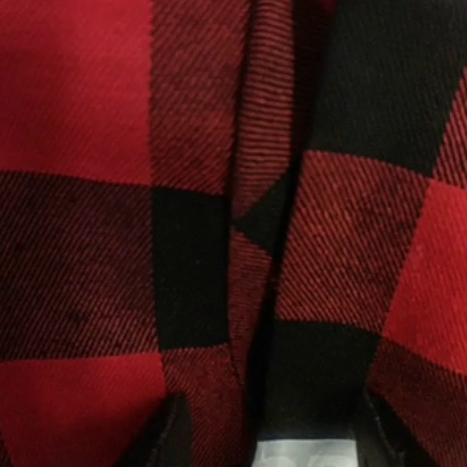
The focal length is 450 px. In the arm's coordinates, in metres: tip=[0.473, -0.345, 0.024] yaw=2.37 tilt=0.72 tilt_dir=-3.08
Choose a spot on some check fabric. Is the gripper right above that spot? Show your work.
Check fabric: at (265, 136)
Where the gripper would land: (273, 416)
Gap right in the picture: about -0.007 m
Gap up in the picture: about 0.062 m
Picture right, in the arm's axes = (cos(yaw), sin(yaw)) = (cos(2.37), sin(2.37)) = (-0.717, 0.697)
Picture up, in the arm's axes = (-sin(yaw), cos(yaw)) = (-0.697, -0.717)
Move = gap right * picture right + gap up * picture up = -0.007 * (-0.717, 0.697) + 0.062 * (-0.697, -0.717) = (-0.038, -0.049) m
Target = tip + move = (0.473, -0.345) + (-0.038, -0.049) = (0.435, -0.394) m
Distance to move = sqrt((-0.038)^2 + (-0.049)^2) = 0.062 m
Lined up (within 0.02 m)? 0.062 >= 0.02, so no
